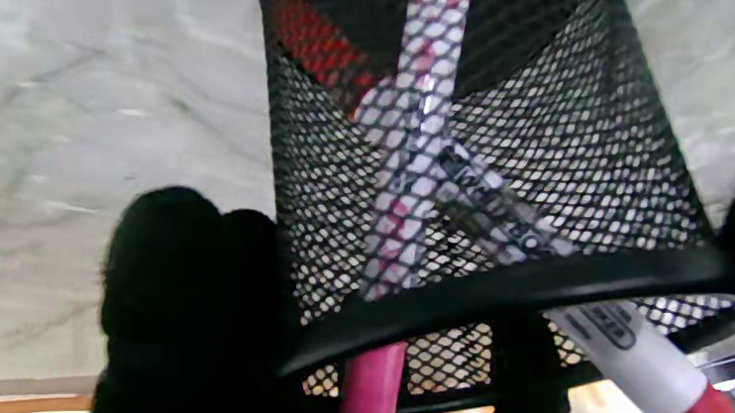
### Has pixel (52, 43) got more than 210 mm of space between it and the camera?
Nope.

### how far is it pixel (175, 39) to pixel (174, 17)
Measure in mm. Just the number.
6

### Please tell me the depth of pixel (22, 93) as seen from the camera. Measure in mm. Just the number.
155

